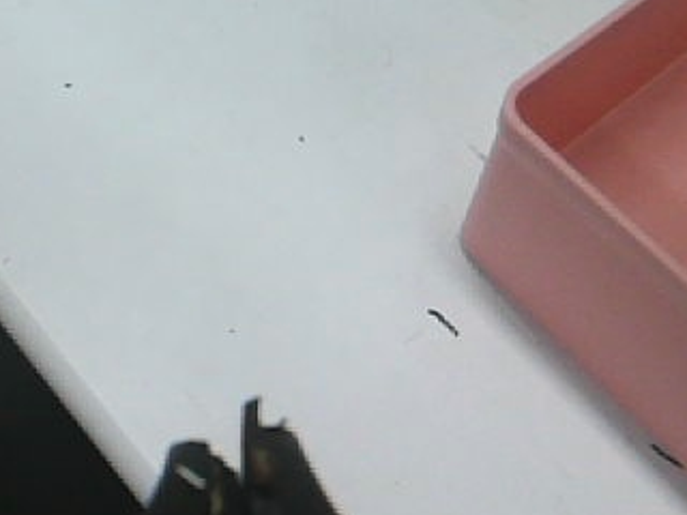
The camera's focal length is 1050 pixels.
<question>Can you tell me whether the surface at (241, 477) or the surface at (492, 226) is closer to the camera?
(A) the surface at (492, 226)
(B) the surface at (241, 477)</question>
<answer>B</answer>
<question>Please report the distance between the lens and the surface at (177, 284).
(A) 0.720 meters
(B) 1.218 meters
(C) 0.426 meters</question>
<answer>C</answer>
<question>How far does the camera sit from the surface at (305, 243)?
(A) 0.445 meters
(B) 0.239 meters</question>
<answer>A</answer>
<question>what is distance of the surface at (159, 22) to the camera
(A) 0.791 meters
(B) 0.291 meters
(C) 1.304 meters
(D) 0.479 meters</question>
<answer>D</answer>
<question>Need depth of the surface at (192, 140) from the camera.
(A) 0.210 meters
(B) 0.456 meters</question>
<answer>B</answer>
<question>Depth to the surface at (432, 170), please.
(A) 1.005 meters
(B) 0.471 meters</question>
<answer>B</answer>
